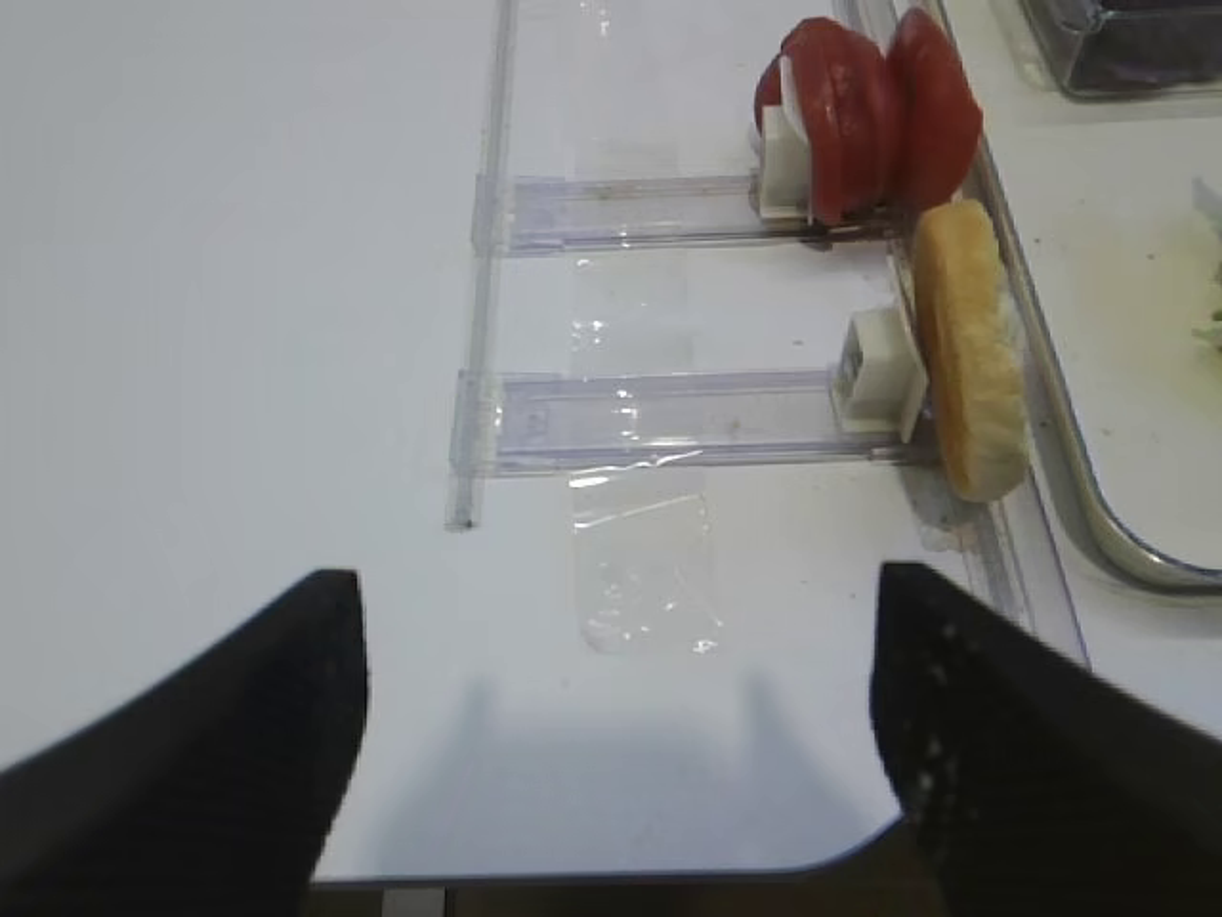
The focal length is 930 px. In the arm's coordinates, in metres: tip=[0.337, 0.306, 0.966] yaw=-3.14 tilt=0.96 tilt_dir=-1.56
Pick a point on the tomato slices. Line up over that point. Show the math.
Tomato slices: pixel (871, 115)
Going straight down, the gripper lands at: (625, 847)
Offset right in the picture ≈ 0.090 m
Offset up in the picture ≈ 0.223 m
Picture right, in the arm's axes = (cos(yaw), sin(yaw)) = (cos(-3.14), sin(-3.14)) = (-1.000, -0.002)
Picture up, in the arm's axes = (-sin(yaw), cos(yaw)) = (0.002, -1.000)
Move = offset right · picture right + offset up · picture up = 0.090 · (-1.000, -0.002) + 0.223 · (0.002, -1.000) = (-0.090, -0.223) m
New position = tip + move = (0.337, 0.306) + (-0.090, -0.223) = (0.247, 0.083) m
Distance to move = √((-0.090)² + (-0.223)²) = 0.240 m
Lined up already (within 0.02 m)? 0.240 ≥ 0.02, so no
